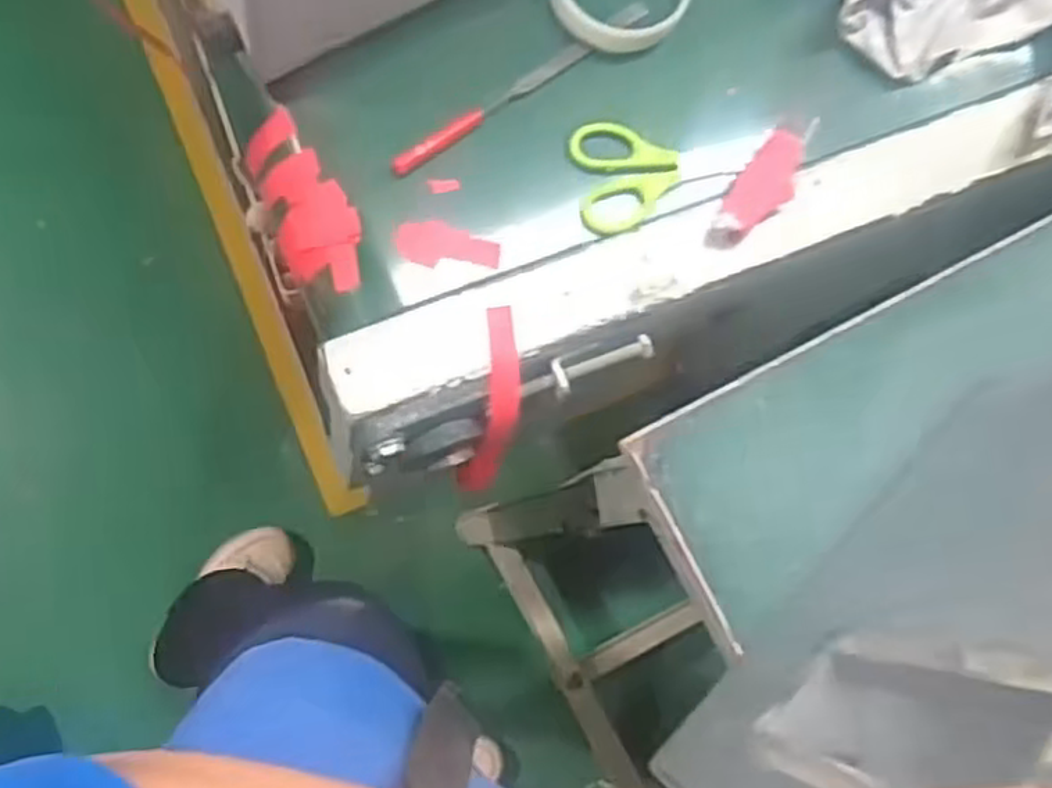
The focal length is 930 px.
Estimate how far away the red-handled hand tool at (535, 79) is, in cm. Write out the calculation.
Edges: (392, 172), (647, 7)
Real span across the view ≈ 17.5 cm
Apparent span = √((647 − 392)² + (172 − 7)²) = 304 px
Distance from the camera = focal length × real span ÷ apparent span = 930 × 17.5 ÷ 304 = 53.5 cm
